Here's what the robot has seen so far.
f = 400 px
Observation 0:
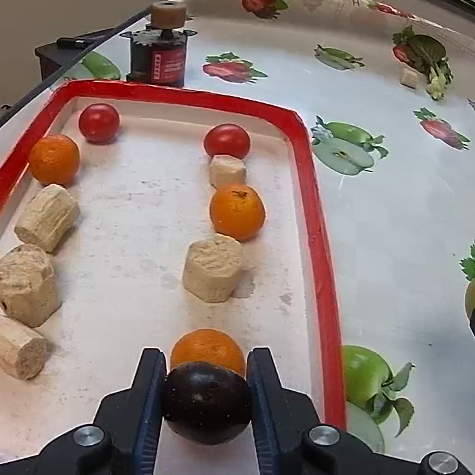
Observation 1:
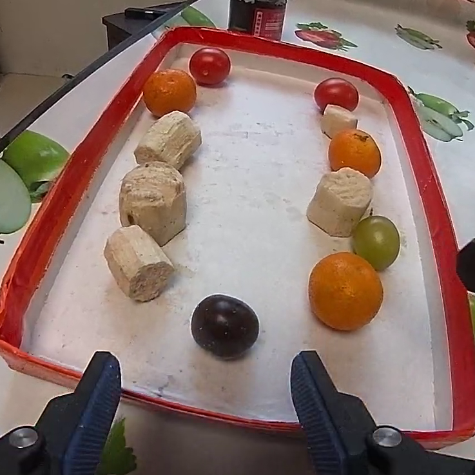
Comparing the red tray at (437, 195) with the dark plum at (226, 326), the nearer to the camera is the dark plum.
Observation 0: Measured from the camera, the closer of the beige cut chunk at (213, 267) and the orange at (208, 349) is the orange.
